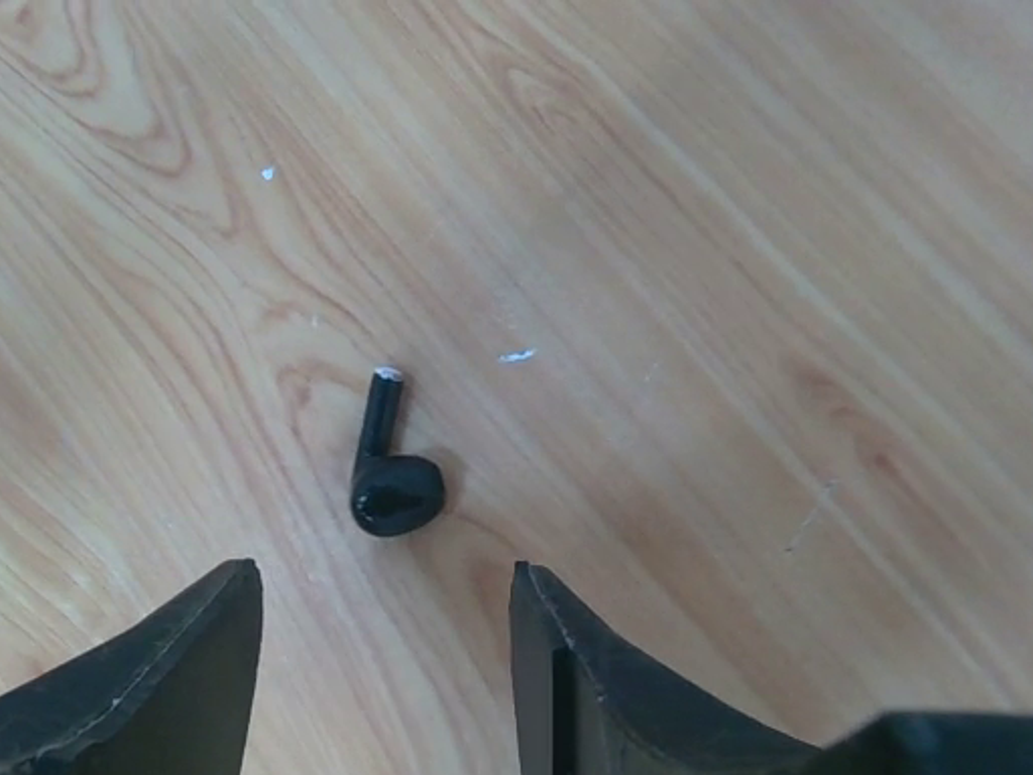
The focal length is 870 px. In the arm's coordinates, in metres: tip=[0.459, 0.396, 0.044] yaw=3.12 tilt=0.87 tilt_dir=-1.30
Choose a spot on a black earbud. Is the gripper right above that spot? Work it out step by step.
Black earbud: at (396, 479)
Going straight down, the gripper lands at: (419, 563)
Offset right in the image ≈ -0.002 m
Offset up in the image ≈ 0.017 m
Image right, in the arm's axes = (cos(yaw), sin(yaw)) = (cos(3.12), sin(3.12)) = (-1.000, 0.022)
Image up, in the arm's axes = (-sin(yaw), cos(yaw)) = (-0.022, -1.000)
Move = offset right × image right + offset up × image up = -0.002 × (-1.000, 0.022) + 0.017 × (-0.022, -1.000) = (0.002, -0.017) m
Target = tip + move = (0.459, 0.396) + (0.002, -0.017) = (0.461, 0.379) m
Distance to move = √(0.002² + (-0.017)²) = 0.017 m
Lined up (within 0.02 m)? 0.017 < 0.02, so yes
